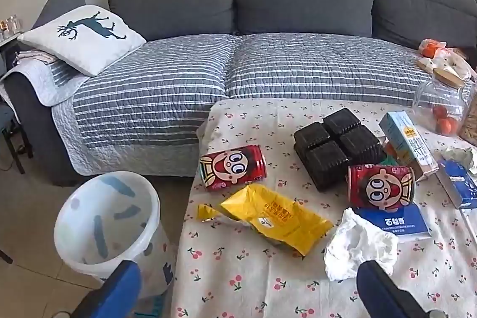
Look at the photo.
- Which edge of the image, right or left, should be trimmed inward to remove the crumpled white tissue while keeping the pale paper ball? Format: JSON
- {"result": "left"}
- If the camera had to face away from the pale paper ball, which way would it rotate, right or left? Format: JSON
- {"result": "left"}
